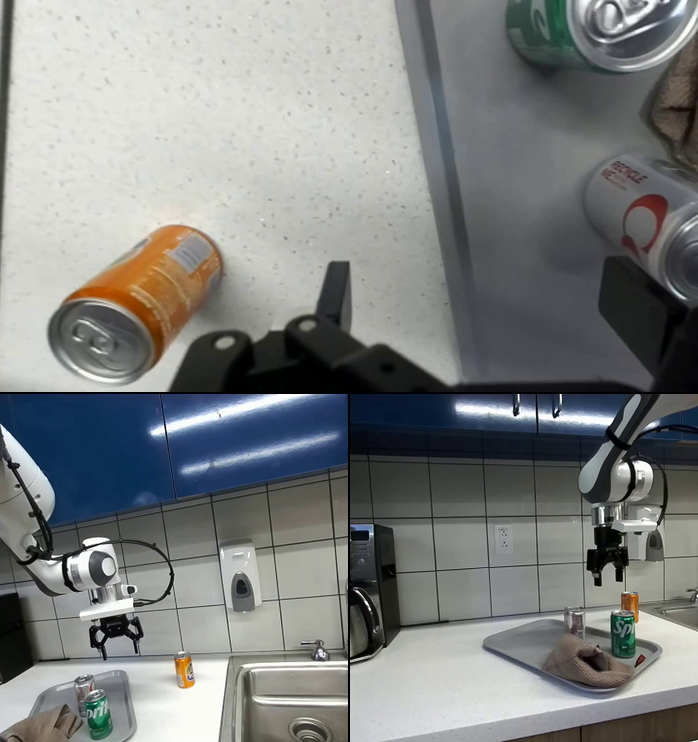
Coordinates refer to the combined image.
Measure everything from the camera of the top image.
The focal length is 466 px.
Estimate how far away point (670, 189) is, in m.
0.231
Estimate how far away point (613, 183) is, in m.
0.277
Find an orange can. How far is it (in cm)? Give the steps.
Pixel: (161, 282)
Edge pixels: (65, 366), (218, 249)
Size in the image = sqrt((218 - 65)^2 + (366 - 249)^2) = 193 px
Physical size: about 11.2 cm
Depth = focal length * physical size / size in the image = 466 * 11.2 / 193 = 27.0 cm
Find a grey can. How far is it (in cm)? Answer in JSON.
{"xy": [639, 204], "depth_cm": 24.2}
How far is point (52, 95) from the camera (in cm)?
29.9
